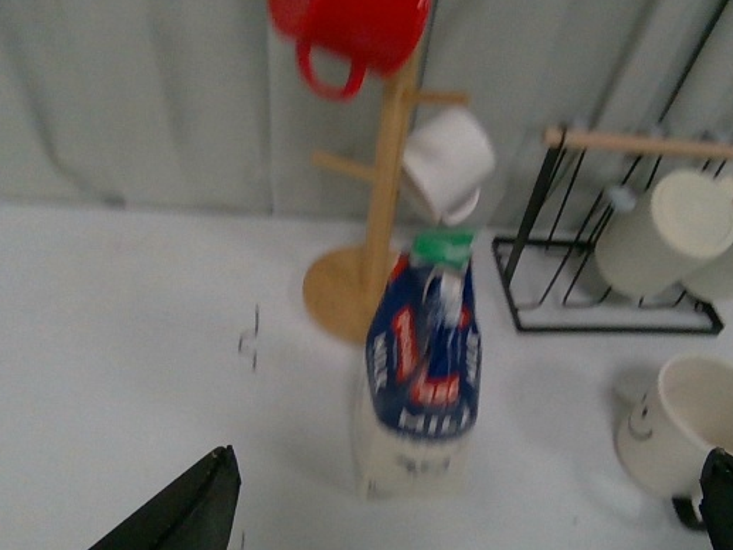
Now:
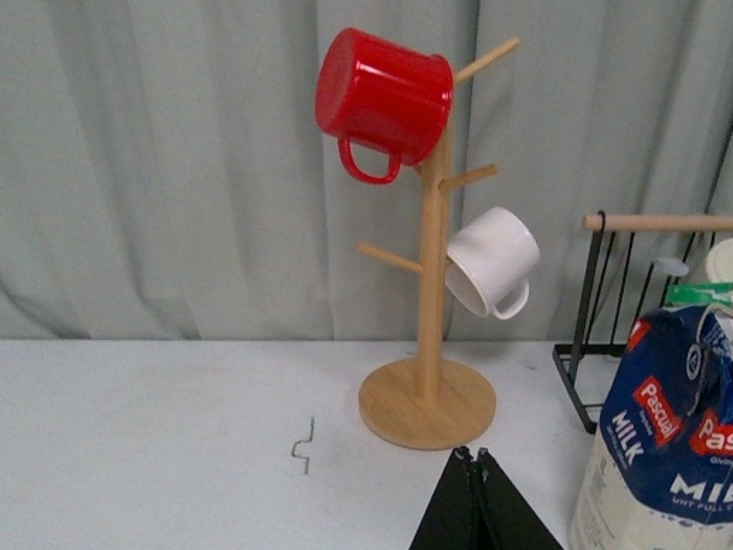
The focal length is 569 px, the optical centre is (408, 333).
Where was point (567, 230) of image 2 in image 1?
[524, 127]
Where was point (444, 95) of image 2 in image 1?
[420, 3]
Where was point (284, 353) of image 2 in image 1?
[220, 230]
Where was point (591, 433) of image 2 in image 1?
[521, 336]
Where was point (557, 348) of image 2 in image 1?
[497, 240]
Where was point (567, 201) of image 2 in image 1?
[528, 101]
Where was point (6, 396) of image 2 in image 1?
out of view
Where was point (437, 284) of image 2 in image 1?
[390, 192]
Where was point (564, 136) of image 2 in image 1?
[537, 33]
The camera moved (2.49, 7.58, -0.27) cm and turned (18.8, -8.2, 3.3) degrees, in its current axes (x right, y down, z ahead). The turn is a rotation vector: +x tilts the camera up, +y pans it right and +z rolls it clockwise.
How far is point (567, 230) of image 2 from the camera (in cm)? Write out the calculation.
Match in image 1: (524, 127)
Lens distortion: small
Corrected for the turn = (524, 127) rotated by (-18.8, 8.2, -3.3) degrees = (596, 310)
Shift in y = 310 - 230 = 80 px
Pixels from centre = 310 - 333 = -23 px
Depth = (focal length · move down - pixels from centre · move ahead) / shift = (569 · 7.58 - (-23) · (-0.27)) / 80 = (4313.02 - 6.21) / 80 = 4306.81 / 80 = 53.8 cm
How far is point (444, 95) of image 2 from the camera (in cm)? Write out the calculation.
Match in image 1: (420, 3)
Lens distortion: small
Corrected for the turn = (420, 3) rotated by (-18.8, 8.2, -3.3) degrees = (485, 215)
Shift in y = 215 - 95 = 120 px
Pixels from centre = 215 - 333 = -118 px
Depth = (focal length · move down - pixels from centre · move ahead) / shift = (569 · 7.58 - (-118) · (-0.27)) / 120 = (4313.02 - 31.86) / 120 = 4281.16 / 120 = 35.7 cm
